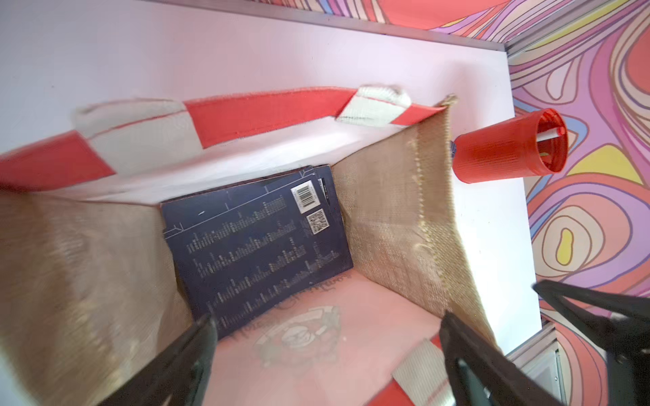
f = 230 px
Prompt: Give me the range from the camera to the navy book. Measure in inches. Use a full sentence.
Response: The distance between the lens and the navy book is 11.2 inches.

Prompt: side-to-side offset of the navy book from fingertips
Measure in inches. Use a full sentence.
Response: The lateral shift required before the jaws line up with the navy book is 3.5 inches to the left.

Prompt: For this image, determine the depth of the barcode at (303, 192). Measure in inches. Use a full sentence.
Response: The camera is separated from the barcode at (303, 192) by 12.0 inches.

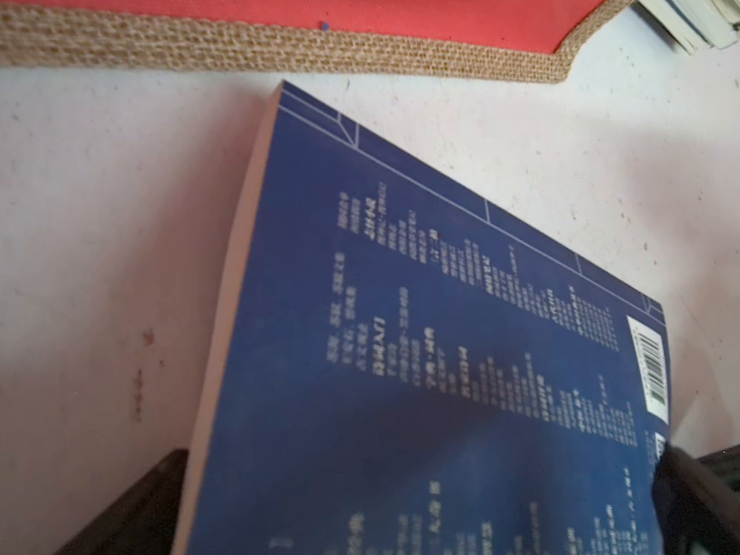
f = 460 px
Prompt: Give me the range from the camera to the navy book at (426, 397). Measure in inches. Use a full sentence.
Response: The distance between the lens and the navy book is 4.1 inches.

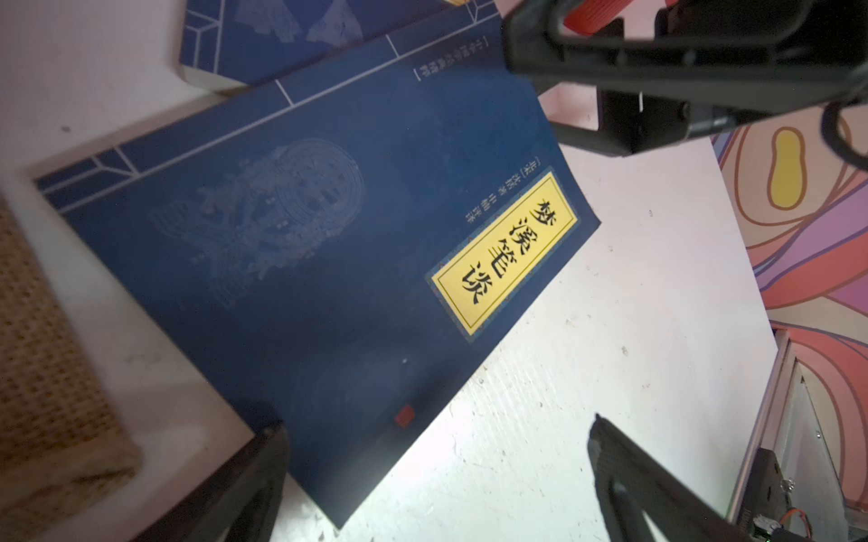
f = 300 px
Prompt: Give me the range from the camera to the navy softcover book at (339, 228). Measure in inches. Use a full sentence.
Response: The distance between the lens and the navy softcover book at (339, 228) is 4.4 inches.

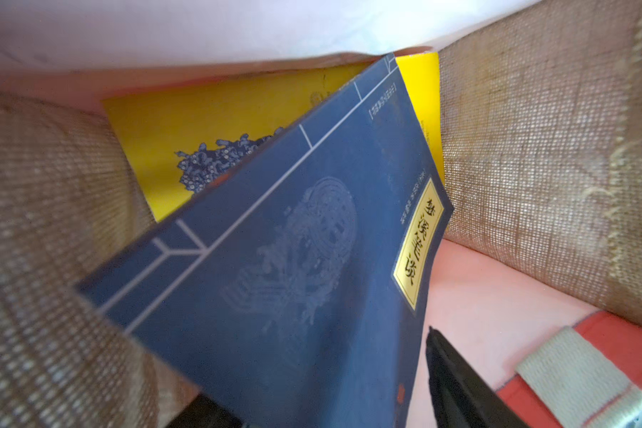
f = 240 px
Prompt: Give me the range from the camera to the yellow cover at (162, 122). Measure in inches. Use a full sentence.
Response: The distance between the lens and the yellow cover at (162, 122) is 4.7 inches.

